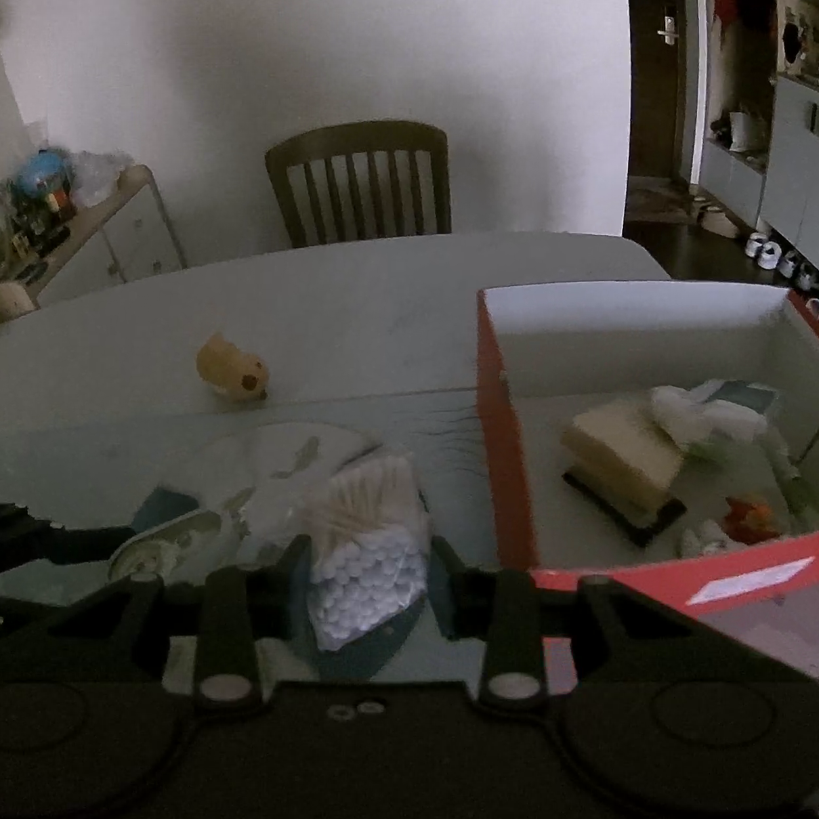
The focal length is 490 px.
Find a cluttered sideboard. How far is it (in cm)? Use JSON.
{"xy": [75, 228], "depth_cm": 91.5}
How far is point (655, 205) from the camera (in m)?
2.138
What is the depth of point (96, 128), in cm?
96.4
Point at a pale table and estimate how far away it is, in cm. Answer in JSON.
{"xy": [350, 313], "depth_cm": 50.8}
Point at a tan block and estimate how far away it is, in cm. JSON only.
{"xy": [626, 457], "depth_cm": 26.7}
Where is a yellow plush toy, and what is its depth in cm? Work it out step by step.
Position in the image: (232, 372)
Opposite edges: (218, 397), (245, 351)
Size in the image = √((245 - 218)² + (397 - 351)²) = 53 px
Physical size ≈ 4.8 cm
Distance = focal length · physical size / size in the image = 490 · 4.8 / 53 = 44.4 cm
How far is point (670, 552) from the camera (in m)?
0.273
